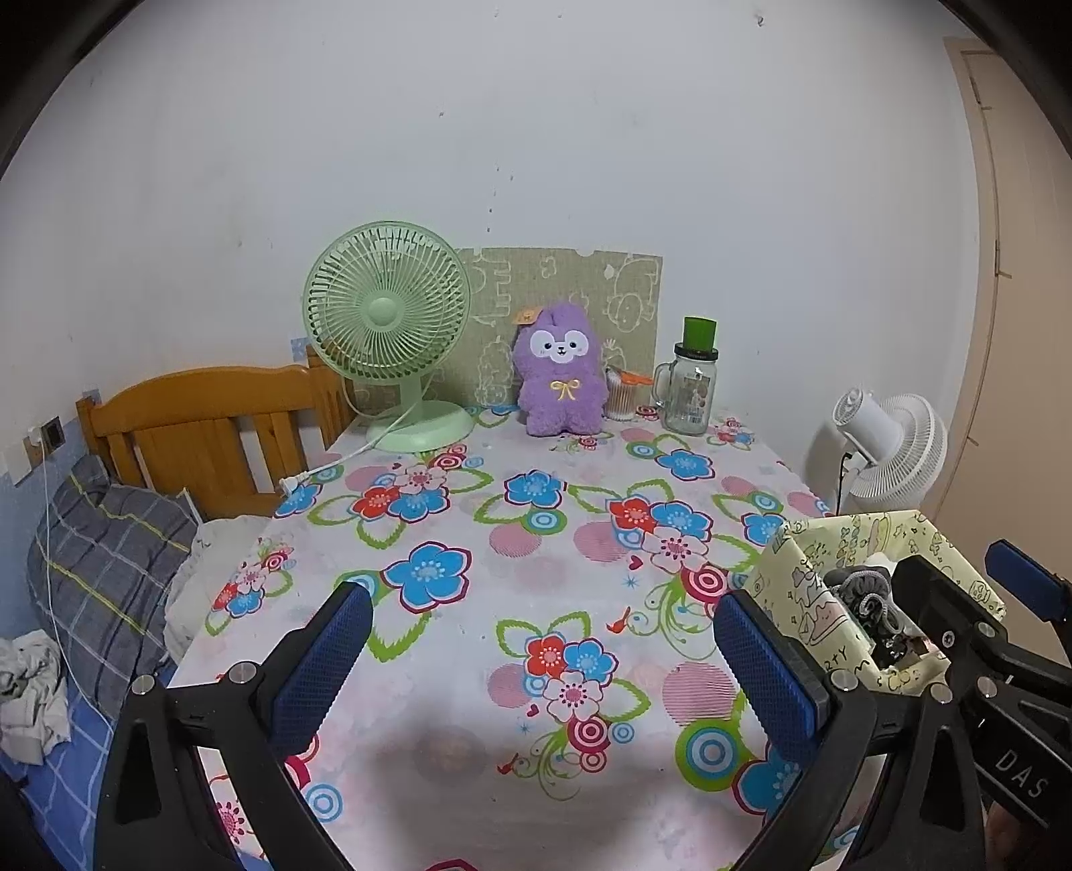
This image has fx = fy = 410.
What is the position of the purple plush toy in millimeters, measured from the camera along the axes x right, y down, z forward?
(24, -176, 608)
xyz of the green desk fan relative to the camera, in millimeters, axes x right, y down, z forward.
(-181, -195, 429)
